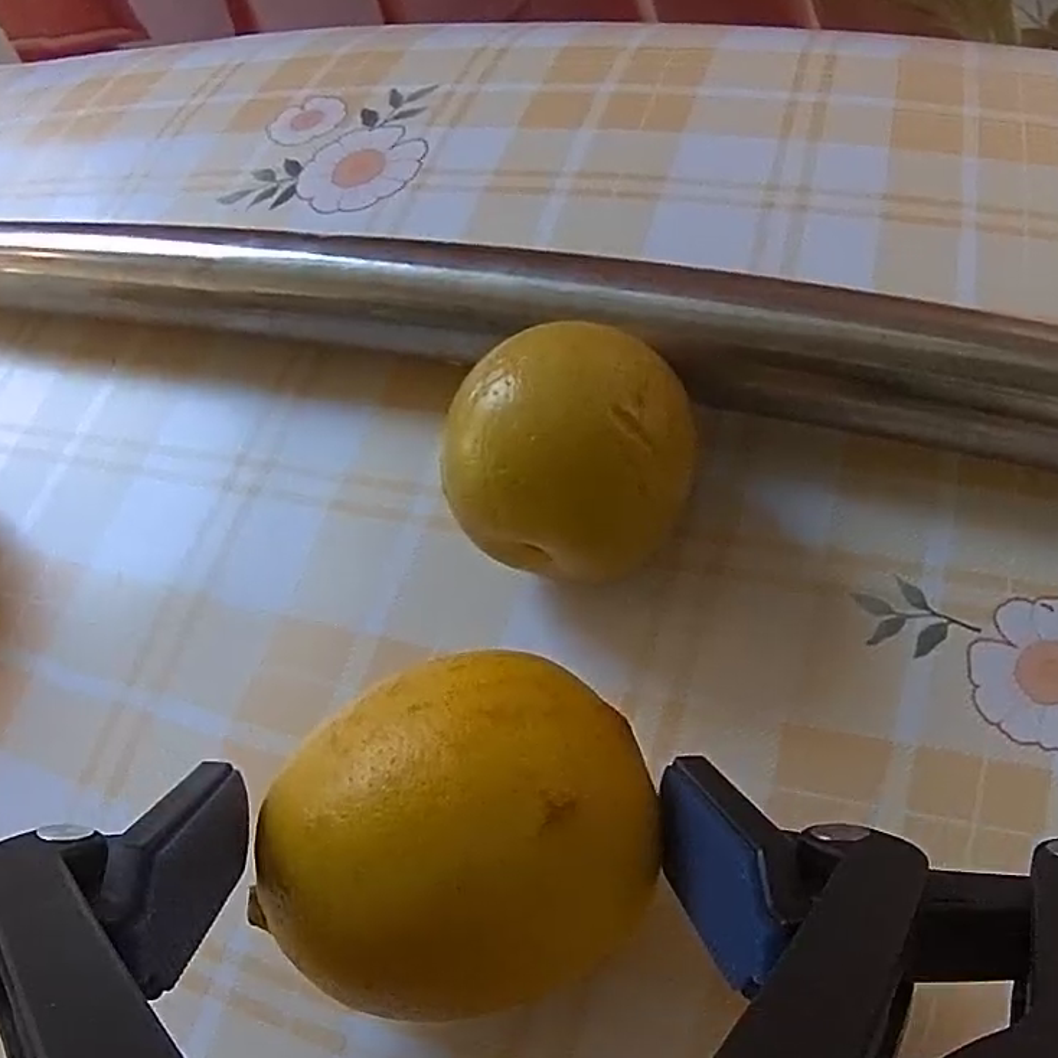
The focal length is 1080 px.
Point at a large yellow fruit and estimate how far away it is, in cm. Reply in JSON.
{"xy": [456, 845], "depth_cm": 13.7}
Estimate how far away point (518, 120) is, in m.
0.300
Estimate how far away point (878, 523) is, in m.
0.197
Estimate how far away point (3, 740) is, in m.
0.230
